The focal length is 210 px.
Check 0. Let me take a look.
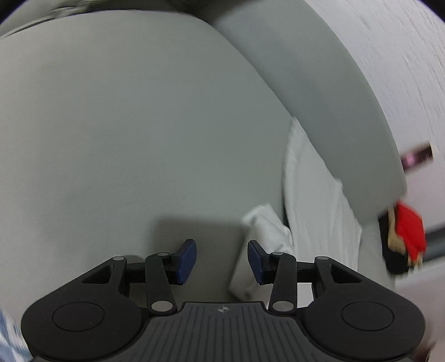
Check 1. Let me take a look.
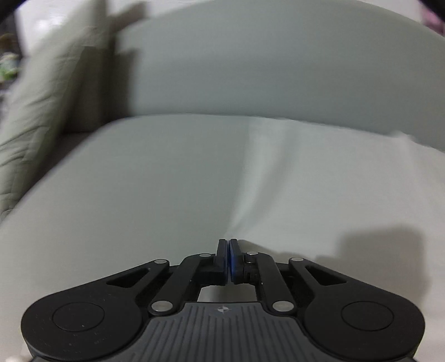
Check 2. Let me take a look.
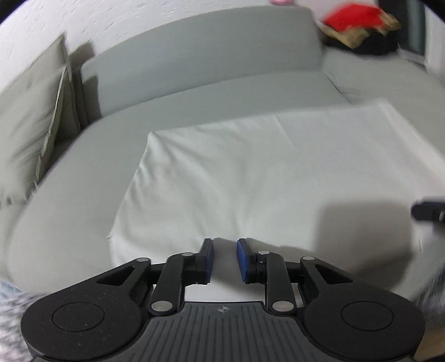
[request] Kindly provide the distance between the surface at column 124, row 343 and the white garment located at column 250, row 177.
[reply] 0.219 m
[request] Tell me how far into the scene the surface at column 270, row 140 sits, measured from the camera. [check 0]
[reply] 0.335 m
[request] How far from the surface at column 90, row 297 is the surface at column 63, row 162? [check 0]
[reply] 0.117 m
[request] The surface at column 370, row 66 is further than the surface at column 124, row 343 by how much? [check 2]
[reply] 0.323 m
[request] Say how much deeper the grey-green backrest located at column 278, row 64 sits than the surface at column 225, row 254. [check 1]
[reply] 0.177 m
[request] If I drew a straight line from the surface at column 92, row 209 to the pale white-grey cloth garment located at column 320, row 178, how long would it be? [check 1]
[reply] 0.246 m
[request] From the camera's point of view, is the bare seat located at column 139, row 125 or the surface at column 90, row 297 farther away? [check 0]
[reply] the bare seat located at column 139, row 125
